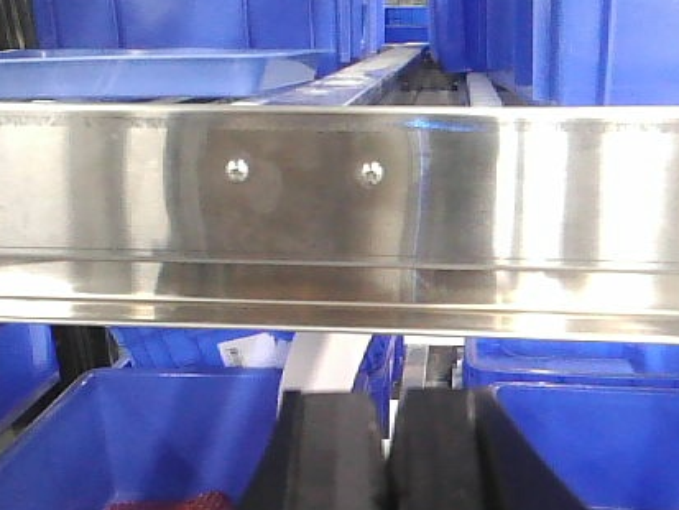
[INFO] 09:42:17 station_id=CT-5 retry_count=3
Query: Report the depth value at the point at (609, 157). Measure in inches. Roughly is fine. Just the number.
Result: 13
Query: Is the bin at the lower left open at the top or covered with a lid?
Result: It is open at the top.
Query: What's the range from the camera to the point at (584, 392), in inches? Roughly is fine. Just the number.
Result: 36
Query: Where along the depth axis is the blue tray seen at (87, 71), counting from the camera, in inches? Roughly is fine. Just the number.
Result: 22
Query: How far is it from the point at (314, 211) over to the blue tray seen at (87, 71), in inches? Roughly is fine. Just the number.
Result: 11
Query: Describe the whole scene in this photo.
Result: A shiny metal beam with two round fasteners runs across the view, with blue plastic containers on the level above it and more below. Dark gripper fingers reach in from the bottom edge, and something red lies in the bin at the lower left.
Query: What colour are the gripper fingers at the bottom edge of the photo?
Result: The gripper fingers are black or dark grey.
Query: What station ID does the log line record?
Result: CT-5
